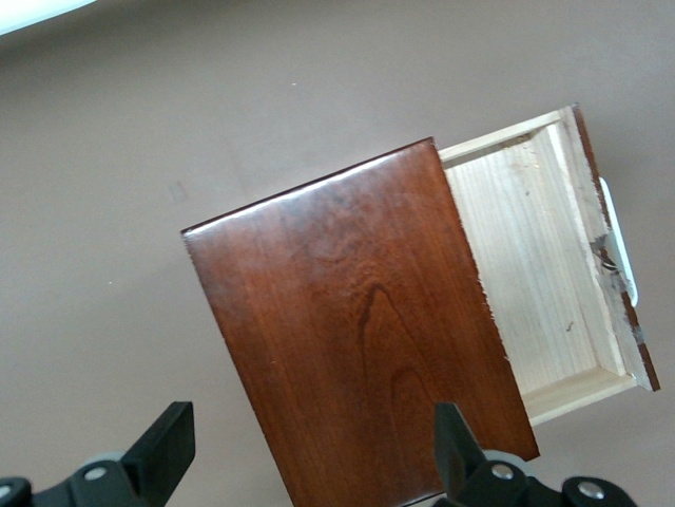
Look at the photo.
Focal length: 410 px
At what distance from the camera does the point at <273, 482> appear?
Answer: 634 millimetres.
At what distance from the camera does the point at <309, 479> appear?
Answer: 413 millimetres.
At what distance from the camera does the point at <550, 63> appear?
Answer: 586 millimetres.
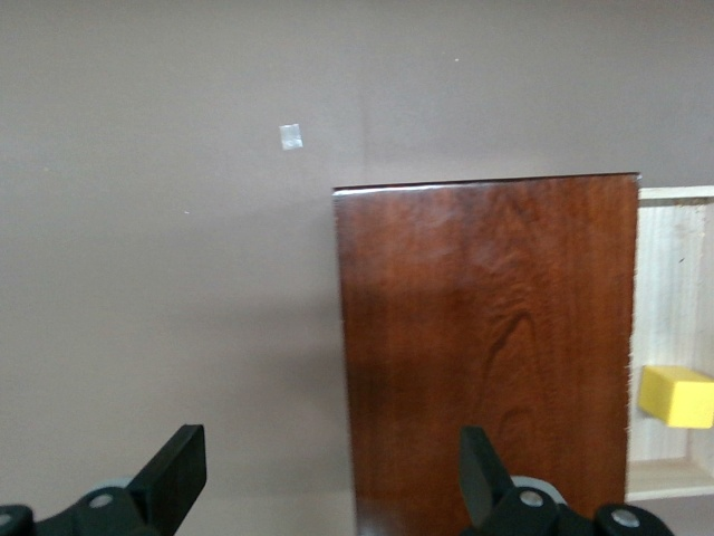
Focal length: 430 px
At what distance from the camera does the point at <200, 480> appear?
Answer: 145 millimetres.
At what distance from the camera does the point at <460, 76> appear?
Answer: 543 millimetres.
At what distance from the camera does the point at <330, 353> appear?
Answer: 592 millimetres.
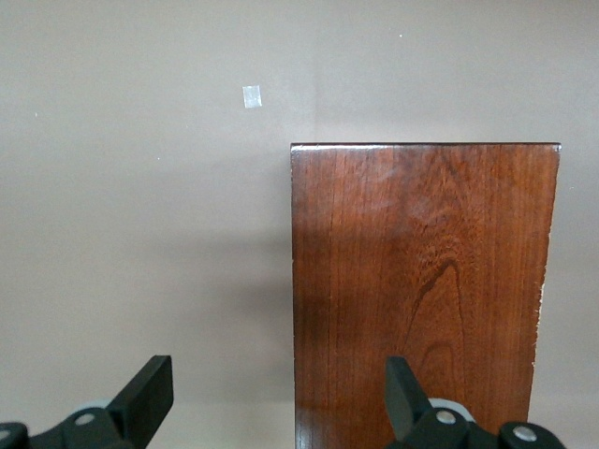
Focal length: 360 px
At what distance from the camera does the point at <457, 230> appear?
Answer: 353 millimetres.
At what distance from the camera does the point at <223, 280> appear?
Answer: 576 millimetres.
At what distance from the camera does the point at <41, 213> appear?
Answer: 550 millimetres.
